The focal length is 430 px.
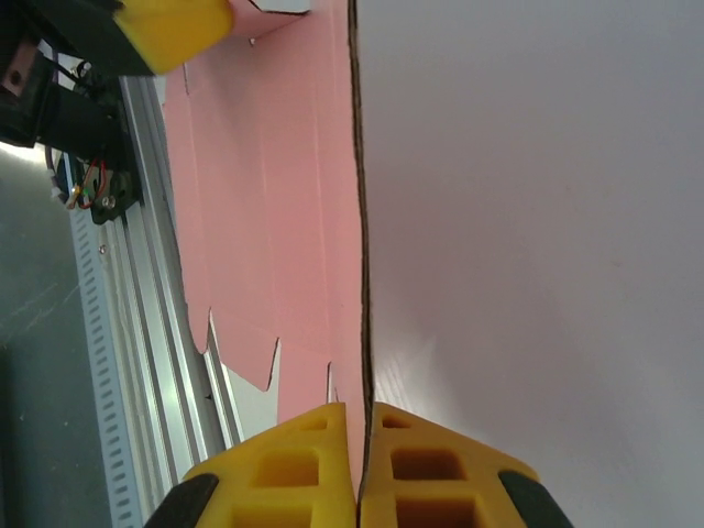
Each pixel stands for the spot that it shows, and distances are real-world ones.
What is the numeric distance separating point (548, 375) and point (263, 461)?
0.653 ft

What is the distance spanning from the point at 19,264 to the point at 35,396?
6.61 inches

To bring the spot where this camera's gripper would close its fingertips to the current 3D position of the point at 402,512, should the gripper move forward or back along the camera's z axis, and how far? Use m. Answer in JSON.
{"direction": "back", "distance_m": 0.034}

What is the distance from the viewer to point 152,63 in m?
0.138

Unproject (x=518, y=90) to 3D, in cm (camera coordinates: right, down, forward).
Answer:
(10.0, -10.5, 25.9)

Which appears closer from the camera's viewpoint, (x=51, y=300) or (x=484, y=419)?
(x=484, y=419)

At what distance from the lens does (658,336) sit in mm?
207

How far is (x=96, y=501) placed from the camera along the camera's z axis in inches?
15.25

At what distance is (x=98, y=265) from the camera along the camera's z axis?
0.439m

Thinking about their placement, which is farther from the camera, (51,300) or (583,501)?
(51,300)

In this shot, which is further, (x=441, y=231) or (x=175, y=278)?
(x=175, y=278)

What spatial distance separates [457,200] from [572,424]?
13.9cm

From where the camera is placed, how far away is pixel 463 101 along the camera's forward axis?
0.275 meters

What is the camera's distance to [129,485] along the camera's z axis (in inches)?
14.52

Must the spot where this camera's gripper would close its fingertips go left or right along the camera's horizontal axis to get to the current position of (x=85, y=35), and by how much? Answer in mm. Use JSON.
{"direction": "left", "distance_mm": 84}

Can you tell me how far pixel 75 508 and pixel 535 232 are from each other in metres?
0.468

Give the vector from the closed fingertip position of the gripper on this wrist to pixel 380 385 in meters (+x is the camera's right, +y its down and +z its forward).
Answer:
(0.015, 0.042, 0.179)

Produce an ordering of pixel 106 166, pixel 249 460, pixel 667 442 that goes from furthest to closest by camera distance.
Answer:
1. pixel 106 166
2. pixel 667 442
3. pixel 249 460

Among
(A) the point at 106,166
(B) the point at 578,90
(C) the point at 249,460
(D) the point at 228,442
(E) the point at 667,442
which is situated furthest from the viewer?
(A) the point at 106,166

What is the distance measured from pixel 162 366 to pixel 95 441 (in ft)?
0.364

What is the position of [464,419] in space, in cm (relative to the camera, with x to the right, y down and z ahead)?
(6.3, 9.0, 24.6)

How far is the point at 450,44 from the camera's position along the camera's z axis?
28.6 centimetres

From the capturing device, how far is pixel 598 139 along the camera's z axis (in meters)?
0.233

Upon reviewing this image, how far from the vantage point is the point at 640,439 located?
20.5 cm

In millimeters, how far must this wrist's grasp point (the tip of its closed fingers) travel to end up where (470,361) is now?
171

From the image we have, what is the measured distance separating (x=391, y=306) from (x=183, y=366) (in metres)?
0.199

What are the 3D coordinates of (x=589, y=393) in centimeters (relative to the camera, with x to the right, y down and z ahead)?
(12.0, 6.6, 21.8)
